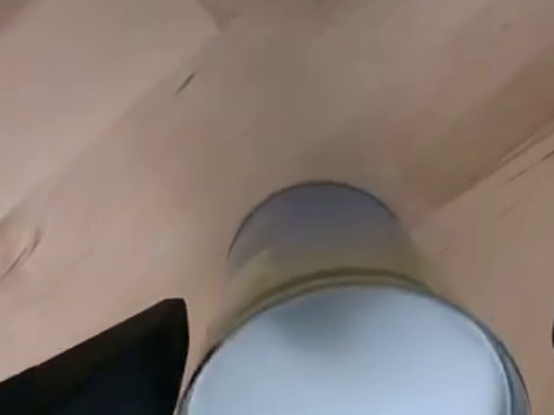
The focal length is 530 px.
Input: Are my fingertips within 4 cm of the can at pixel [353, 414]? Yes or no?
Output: Yes.
